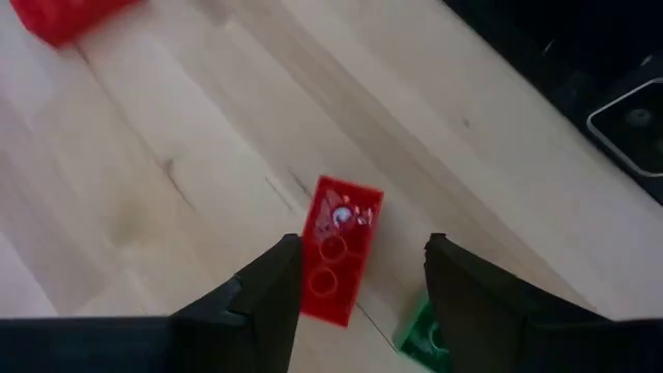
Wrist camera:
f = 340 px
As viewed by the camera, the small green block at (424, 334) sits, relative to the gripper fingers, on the right.
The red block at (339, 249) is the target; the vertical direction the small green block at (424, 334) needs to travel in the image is up.
